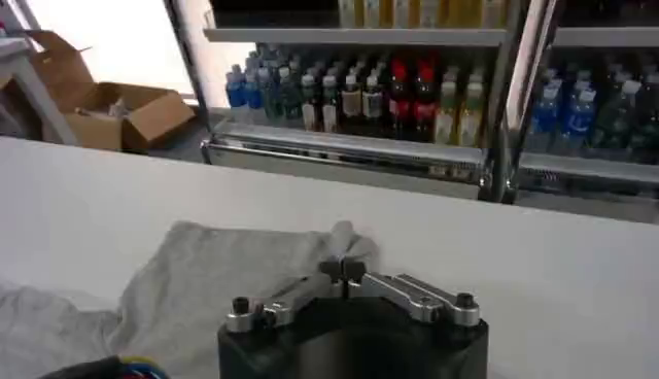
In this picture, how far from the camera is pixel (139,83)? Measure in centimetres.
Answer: The camera is 221.0 centimetres from pixel (139,83).
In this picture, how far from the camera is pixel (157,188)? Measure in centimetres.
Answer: The camera is 31.6 centimetres from pixel (157,188).
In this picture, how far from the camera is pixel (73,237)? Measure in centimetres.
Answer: The camera is 27.5 centimetres from pixel (73,237).
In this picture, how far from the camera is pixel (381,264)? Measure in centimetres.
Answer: The camera is 22.7 centimetres from pixel (381,264).
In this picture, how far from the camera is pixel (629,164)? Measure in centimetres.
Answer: The camera is 87.8 centimetres from pixel (629,164).
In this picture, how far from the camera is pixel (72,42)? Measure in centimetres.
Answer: The camera is 220.2 centimetres from pixel (72,42).
